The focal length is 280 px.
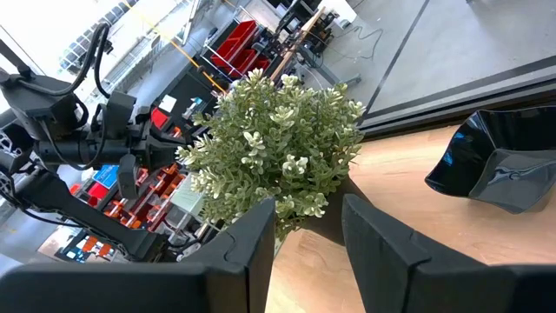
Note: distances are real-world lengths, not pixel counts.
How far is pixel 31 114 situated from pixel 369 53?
127.57 inches

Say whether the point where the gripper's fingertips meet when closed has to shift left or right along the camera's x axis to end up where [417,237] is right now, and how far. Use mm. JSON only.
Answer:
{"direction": "right", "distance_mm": 24}

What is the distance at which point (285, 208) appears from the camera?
0.24 m

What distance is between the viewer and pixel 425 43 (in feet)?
7.66

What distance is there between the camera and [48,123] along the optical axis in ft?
1.14

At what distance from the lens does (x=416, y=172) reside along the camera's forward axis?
32.3 centimetres

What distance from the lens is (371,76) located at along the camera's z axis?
2698 millimetres

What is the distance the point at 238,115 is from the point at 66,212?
21.55 inches

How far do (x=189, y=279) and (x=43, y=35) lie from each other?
3695 mm

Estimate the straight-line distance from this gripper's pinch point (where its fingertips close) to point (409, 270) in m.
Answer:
0.05

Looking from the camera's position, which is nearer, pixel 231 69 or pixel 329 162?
pixel 329 162

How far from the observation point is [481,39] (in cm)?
177.8

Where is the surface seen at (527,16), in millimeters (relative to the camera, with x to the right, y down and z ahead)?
(1411, -797, 1580)

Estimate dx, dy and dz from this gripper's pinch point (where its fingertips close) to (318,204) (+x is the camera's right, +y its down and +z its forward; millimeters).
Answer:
(21, 18, 112)

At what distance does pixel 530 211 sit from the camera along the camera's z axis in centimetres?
20.9

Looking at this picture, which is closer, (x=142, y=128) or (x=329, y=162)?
(x=329, y=162)

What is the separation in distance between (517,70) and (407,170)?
155.4cm

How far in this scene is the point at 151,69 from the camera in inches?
143.53

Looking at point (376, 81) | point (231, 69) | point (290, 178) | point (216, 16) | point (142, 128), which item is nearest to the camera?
point (290, 178)

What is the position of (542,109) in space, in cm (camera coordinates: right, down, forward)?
(21.0, -3.9, 22.1)

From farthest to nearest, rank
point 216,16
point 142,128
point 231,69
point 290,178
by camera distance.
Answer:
point 216,16 → point 231,69 → point 142,128 → point 290,178

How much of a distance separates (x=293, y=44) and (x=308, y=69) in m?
0.64

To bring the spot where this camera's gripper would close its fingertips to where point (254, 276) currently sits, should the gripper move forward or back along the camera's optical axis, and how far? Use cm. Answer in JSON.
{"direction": "back", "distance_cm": 4.4}

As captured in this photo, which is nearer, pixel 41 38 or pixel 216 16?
pixel 41 38

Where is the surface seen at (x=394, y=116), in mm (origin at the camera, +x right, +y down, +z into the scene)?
(166, -59, 400)

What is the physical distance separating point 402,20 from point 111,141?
3.30 meters

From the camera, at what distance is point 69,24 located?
2894mm
